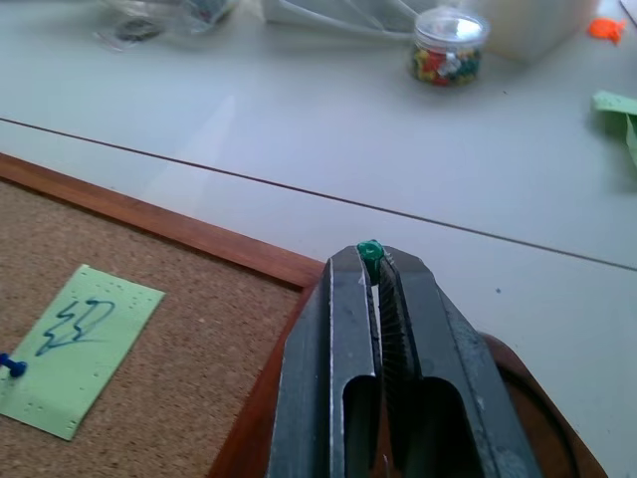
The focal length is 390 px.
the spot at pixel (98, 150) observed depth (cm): 29
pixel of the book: no book in this image
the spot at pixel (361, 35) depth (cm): 39
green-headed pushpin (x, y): (370, 252)
